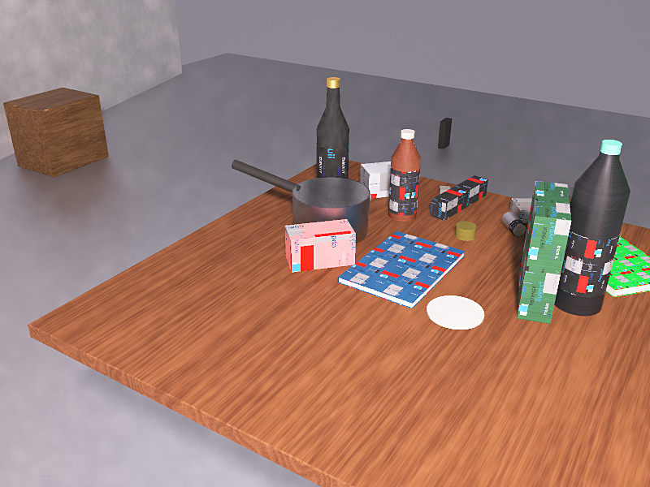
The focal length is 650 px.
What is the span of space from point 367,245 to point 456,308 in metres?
0.29

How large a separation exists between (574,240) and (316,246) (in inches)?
18.68

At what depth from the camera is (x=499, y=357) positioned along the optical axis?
3.484 ft

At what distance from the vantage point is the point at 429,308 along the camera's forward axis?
1181 mm

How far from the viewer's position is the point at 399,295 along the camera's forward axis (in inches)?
47.39

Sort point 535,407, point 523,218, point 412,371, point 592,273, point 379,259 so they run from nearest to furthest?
point 535,407, point 412,371, point 592,273, point 379,259, point 523,218

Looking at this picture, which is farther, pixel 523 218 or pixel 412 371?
pixel 523 218

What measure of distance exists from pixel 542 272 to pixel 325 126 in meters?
0.61

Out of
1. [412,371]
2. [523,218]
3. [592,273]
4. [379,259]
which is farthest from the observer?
[523,218]

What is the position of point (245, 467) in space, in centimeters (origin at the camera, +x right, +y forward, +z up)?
(-24.7, 203.3, -70.2)

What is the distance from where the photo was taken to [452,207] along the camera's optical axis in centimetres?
151.7

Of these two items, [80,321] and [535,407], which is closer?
[535,407]

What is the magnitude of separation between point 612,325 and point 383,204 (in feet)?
2.04

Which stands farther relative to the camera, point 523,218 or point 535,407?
point 523,218

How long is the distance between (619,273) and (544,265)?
26.7 cm

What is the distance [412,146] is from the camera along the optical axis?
143.7 cm

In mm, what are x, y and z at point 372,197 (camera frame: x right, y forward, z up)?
(118, 1615, 114)

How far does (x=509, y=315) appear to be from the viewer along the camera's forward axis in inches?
46.02

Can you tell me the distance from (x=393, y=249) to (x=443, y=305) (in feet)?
0.69

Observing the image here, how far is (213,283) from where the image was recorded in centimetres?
125.9

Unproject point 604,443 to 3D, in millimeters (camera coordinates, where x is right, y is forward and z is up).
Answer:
(385, 896, -276)

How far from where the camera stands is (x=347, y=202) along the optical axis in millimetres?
1505

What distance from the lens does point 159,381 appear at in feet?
3.30
